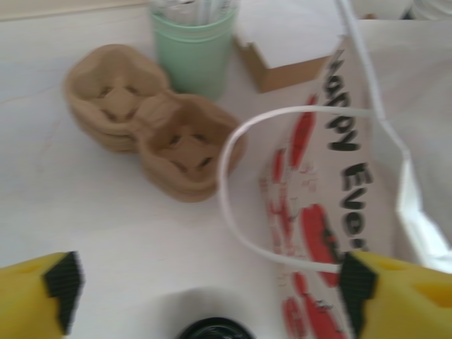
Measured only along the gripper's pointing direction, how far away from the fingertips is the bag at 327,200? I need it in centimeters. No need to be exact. It's 9cm.
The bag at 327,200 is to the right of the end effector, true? yes
